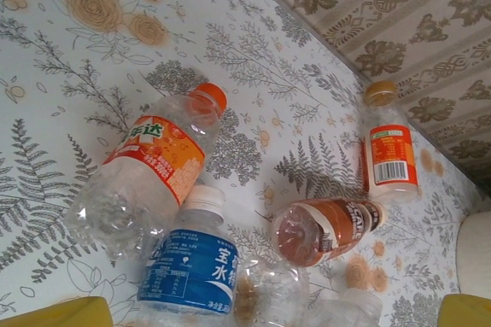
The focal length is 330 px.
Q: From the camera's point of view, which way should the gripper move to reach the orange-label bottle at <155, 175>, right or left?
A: left
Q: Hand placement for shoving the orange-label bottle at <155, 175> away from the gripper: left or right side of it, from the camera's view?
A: right
